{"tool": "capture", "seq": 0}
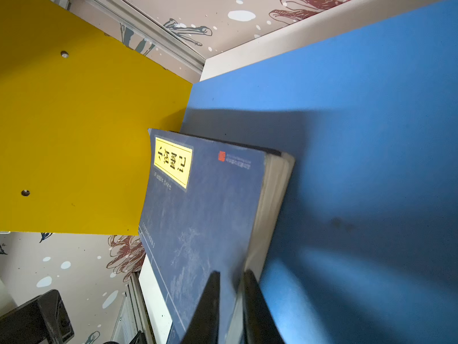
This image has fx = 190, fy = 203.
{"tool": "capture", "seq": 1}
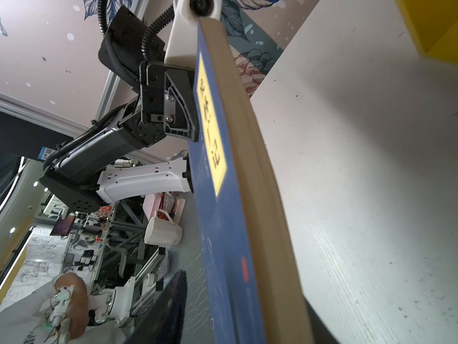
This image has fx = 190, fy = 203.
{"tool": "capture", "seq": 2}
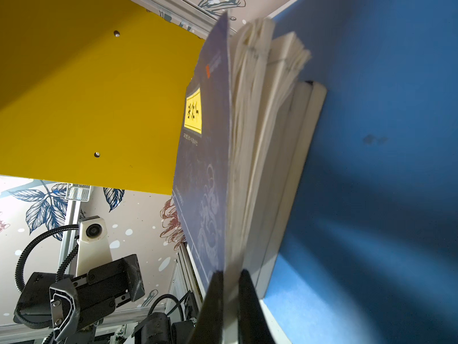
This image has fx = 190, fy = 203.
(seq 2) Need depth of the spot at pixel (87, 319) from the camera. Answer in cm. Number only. 27.6
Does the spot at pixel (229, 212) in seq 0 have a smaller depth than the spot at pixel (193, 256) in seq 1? Yes.
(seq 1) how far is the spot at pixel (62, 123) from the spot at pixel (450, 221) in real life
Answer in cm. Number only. 89.4
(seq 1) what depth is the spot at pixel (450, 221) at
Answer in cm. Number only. 19.8
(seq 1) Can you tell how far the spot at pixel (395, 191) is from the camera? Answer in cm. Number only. 24.3
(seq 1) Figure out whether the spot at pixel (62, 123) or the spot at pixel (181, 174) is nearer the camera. spot at pixel (181, 174)
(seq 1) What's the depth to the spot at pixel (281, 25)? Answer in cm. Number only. 56.9
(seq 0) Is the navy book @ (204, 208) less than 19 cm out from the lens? Yes.
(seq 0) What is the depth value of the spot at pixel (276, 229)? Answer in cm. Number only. 11.4
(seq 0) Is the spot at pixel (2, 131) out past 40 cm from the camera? No.
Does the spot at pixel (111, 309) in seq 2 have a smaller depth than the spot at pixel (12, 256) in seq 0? Yes.
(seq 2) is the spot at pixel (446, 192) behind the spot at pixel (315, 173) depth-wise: No.
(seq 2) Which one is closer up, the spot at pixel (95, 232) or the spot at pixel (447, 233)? spot at pixel (447, 233)
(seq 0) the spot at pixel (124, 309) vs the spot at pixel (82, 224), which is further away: spot at pixel (124, 309)
